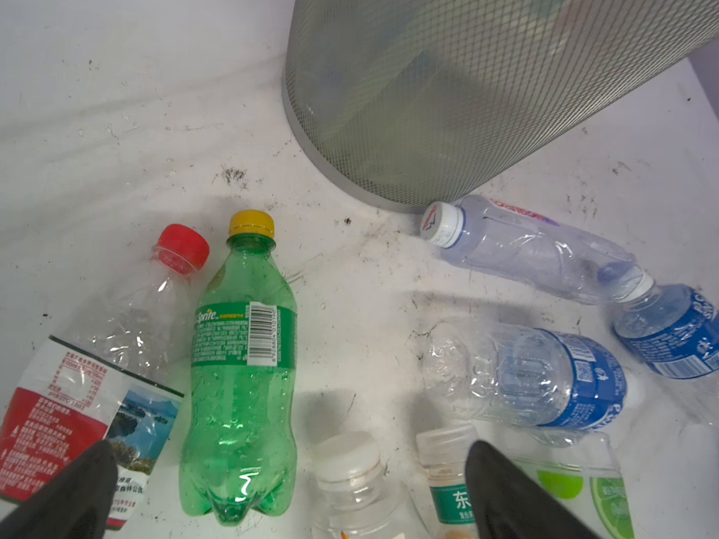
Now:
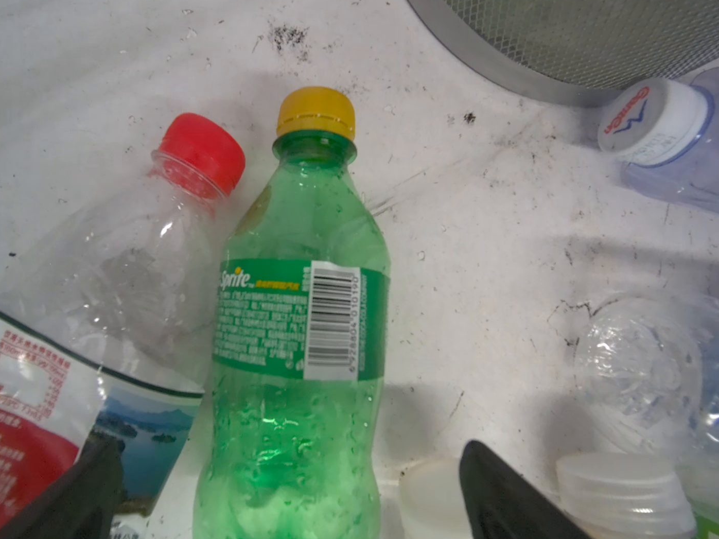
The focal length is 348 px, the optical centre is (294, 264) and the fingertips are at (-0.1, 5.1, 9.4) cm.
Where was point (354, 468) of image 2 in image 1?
[280, 424]
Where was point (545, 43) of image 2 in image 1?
[381, 182]
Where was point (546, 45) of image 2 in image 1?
[381, 183]
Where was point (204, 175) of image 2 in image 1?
[185, 259]
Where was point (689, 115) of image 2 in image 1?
[454, 221]
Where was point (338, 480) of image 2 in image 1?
[269, 429]
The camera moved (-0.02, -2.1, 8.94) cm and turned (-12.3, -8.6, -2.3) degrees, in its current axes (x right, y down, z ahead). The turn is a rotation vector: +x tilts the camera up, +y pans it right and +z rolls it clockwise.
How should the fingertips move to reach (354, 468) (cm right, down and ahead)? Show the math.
Same point in image 1: (280, 424)
Lens distortion: small
Corrected for the turn = (280, 424) rotated by (12.3, 8.6, 2.3) degrees = (327, 341)
Shift in y = 341 - 468 = -127 px
Pixels from centre = 341 - 264 = 77 px
Depth = (focal length * move down - pixels from centre * move ahead) / shift = (348 * (-2.1) - 77 * 8.94) / (-127) = (-730.8 - 688.38) / (-127) = -1419.18 / (-127) = 11.2 cm
Right of the camera: about 1.9 cm
Down from the camera: about 6.2 cm
Offset = (right, down, depth) - fingertips = (1.9, 6.2, 11.2) - (-0.1, 5.1, 9.4) = (2.0, 1.1, 1.8) cm
Between the fingers? maybe
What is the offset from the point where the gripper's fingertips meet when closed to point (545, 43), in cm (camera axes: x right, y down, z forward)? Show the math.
Same point in image 1: (381, 182)
Lens distortion: small
Corrected for the turn = (381, 182) rotated by (12.3, 8.6, 2.3) degrees = (454, 96)
Shift in x = 454 - 545 = -91 px
Pixels from centre = 454 - 294 = 160 px
Depth = (focal length * move right - pixels from centre * move ahead) / shift = (348 * (-0.02) - 160 * 8.94) / (-91) = (-6.96 - 1430.4) / (-91) = -1437.36 / (-91) = 15.8 cm
Right of the camera: about 11.5 cm
Down from the camera: about -9.4 cm
Offset = (right, down, depth) - fingertips = (11.5, -9.4, 15.8) - (-0.1, 5.1, 9.4) = (11.6, -14.5, 6.4) cm
Between the fingers? no
